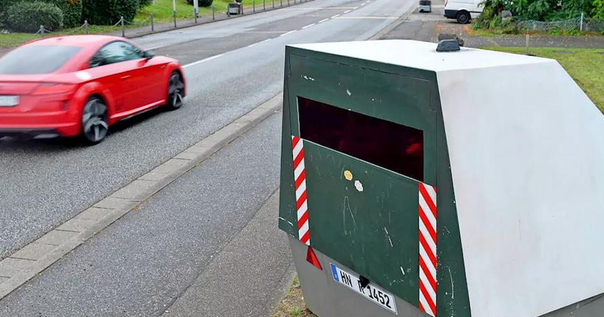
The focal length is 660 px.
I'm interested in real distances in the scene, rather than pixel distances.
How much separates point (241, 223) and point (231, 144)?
328 cm

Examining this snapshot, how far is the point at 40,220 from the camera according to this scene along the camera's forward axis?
6497mm

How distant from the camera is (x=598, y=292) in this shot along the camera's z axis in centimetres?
346

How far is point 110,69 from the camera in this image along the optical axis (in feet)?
32.9

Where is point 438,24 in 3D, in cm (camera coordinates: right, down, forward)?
(674, -666, 3267)

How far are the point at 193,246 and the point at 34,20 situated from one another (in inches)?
1000

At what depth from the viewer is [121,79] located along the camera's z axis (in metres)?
10.3

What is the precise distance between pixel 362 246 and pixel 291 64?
1.14 m

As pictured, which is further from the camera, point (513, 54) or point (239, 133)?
point (239, 133)

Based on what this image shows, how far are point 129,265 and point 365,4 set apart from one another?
184 ft

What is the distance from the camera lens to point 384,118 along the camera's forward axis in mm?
3248

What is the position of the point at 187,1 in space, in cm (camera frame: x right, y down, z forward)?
(-872, -1194, 4994)

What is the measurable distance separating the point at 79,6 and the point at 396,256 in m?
31.2

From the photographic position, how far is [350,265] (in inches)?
149

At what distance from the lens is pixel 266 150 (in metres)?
9.17

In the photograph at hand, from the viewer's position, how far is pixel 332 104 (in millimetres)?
3621

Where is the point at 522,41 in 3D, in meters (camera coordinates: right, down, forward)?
(7.44, -3.94, 22.27)

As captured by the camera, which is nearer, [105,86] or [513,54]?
[513,54]

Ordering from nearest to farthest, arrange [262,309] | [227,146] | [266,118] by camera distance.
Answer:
[262,309] < [227,146] < [266,118]

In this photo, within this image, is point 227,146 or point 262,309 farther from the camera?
point 227,146

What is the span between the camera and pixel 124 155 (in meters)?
8.94

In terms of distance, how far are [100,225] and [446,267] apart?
4162mm

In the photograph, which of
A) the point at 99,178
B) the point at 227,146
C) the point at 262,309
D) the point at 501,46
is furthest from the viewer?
the point at 501,46
